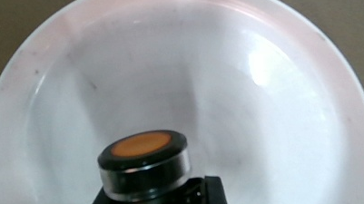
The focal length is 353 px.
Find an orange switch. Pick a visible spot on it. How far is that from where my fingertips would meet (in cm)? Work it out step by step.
Where the fingertips would meet: pixel (166, 198), depth ≈ 16.4 cm
Orange switch: pixel (143, 164), depth ≈ 12.3 cm
Forward = object depth − fingertip depth = 12.3 − 16.4 = -4.1 cm
Right of the fingertips ≈ -0.5 cm
Down from the fingertips ≈ -2.7 cm
Straight-line distance = √(forward² + right² + down²) = √((-4.1)² + (-0.5)² + (-2.7)²) = 4.9 cm
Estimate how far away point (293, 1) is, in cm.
16.6
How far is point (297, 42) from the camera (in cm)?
15.9
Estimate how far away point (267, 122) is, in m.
0.172
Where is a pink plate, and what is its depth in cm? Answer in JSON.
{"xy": [259, 87], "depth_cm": 16.9}
